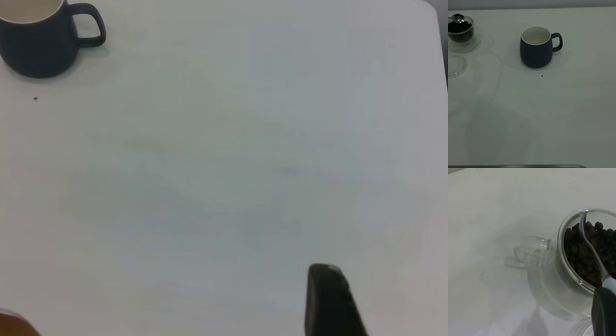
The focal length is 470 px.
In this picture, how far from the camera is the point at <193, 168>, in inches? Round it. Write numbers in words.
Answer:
twenty-one inches
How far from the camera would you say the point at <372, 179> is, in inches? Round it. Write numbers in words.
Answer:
twenty-one inches
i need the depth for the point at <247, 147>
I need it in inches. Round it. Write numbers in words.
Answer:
twenty-one inches
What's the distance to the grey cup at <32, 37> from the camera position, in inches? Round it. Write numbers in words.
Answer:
twenty inches
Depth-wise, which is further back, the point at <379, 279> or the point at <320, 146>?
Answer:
the point at <320, 146>
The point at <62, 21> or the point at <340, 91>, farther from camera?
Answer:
the point at <340, 91>
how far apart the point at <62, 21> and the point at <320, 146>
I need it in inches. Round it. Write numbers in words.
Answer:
thirteen inches
